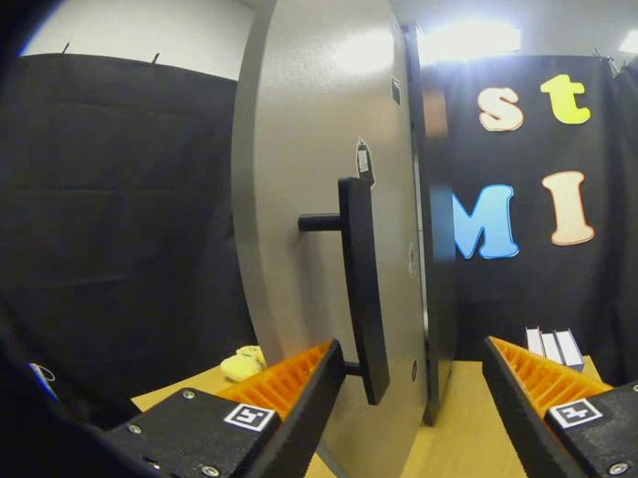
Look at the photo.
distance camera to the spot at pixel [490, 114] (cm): 89.0
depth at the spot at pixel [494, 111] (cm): 88.2
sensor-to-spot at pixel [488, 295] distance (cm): 91.7
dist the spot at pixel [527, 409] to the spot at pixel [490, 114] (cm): 116.4
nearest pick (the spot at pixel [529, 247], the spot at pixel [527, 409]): spot at pixel [527, 409]
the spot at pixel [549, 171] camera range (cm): 78.5
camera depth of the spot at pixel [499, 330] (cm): 89.4
